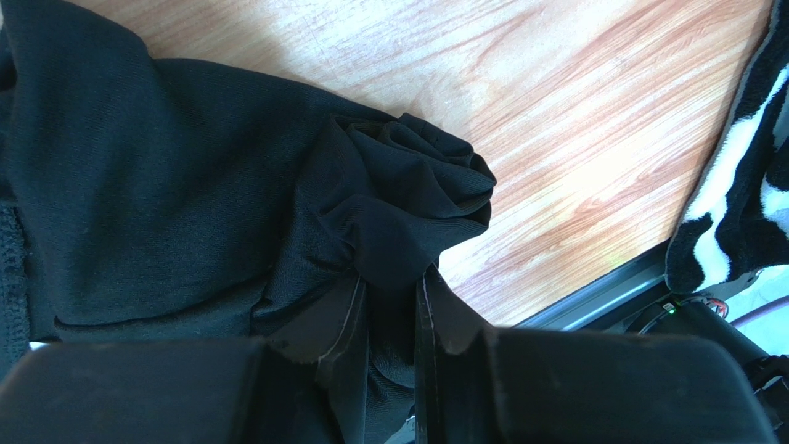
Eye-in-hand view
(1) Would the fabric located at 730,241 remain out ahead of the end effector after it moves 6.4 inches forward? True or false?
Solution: false
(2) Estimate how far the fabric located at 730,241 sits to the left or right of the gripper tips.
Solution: 9.5 inches right
